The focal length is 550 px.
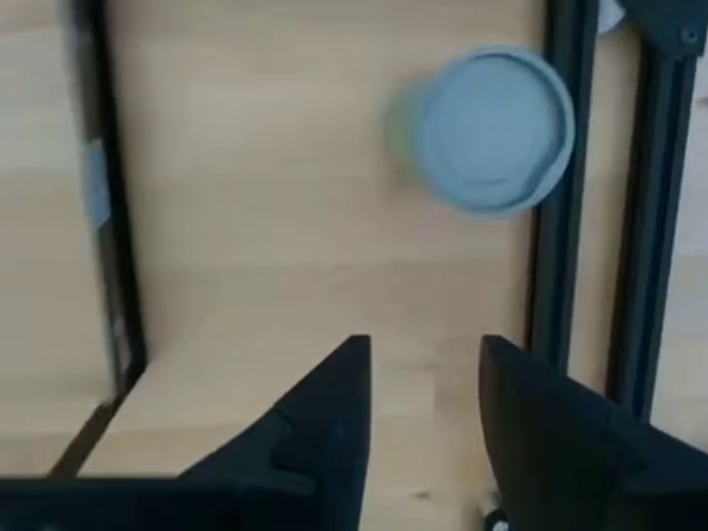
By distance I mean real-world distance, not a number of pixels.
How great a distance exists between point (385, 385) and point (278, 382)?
0.203ft

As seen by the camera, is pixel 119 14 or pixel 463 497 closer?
pixel 119 14

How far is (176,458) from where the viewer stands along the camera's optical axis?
32.6 cm

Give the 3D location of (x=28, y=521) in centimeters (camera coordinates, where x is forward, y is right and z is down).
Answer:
(3.5, -2.0, 1.6)

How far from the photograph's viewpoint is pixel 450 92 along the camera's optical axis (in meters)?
0.209

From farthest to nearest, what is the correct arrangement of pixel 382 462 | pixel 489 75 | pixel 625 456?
1. pixel 382 462
2. pixel 489 75
3. pixel 625 456

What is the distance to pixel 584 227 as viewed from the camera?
297 mm

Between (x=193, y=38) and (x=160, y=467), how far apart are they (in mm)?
238

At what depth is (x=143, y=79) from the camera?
274 millimetres

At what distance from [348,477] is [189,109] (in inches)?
9.69

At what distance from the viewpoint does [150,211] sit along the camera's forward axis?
0.290m

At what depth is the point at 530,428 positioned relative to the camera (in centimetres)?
8.2

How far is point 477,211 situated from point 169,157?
160mm

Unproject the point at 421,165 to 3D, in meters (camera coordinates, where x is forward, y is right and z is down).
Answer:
(0.216, 0.027, -0.039)

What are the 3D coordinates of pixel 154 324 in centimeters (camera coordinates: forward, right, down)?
(30.4, -10.8, 3.2)

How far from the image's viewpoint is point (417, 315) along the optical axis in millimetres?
313

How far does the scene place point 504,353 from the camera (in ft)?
0.313

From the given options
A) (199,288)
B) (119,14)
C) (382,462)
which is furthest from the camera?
(382,462)

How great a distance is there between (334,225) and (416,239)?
45 mm

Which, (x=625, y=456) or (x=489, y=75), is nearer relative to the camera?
(x=625, y=456)

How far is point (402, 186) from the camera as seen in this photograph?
0.294 metres

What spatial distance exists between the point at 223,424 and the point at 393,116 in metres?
0.198
